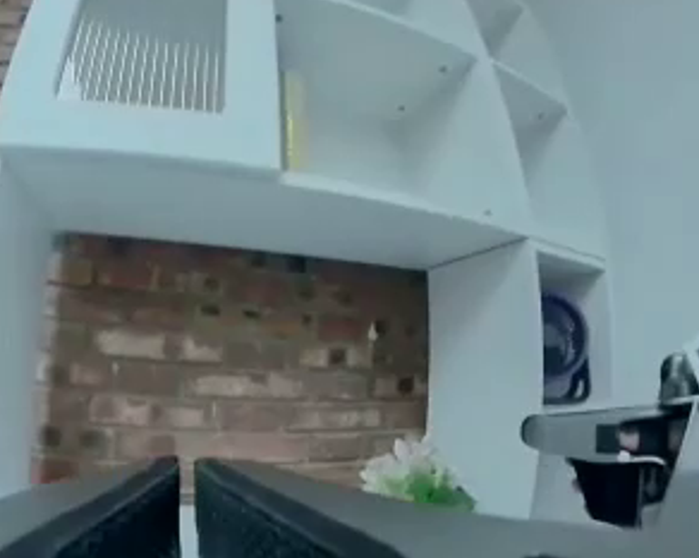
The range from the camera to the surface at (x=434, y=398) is 72.5 centimeters.
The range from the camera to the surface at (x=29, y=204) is 31.8 centimeters.
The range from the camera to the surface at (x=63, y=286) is 48.6 centimeters.
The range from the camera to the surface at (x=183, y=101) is 33.3 centimeters.
